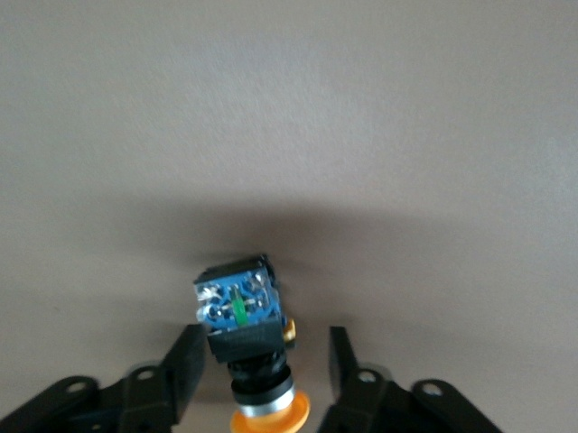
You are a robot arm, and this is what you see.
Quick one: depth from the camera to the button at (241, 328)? 14.9 centimetres
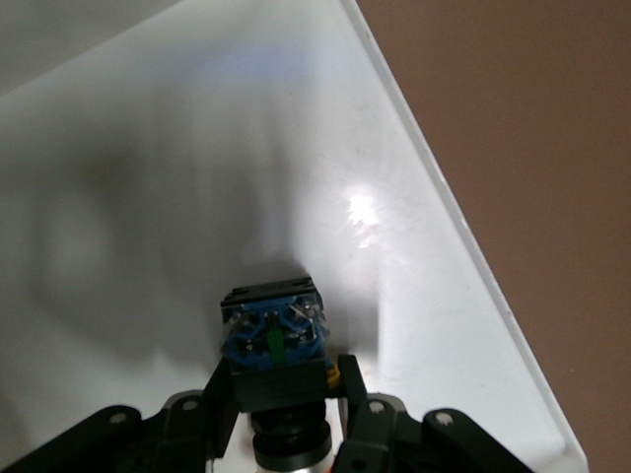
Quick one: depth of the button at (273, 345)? 13.1 centimetres
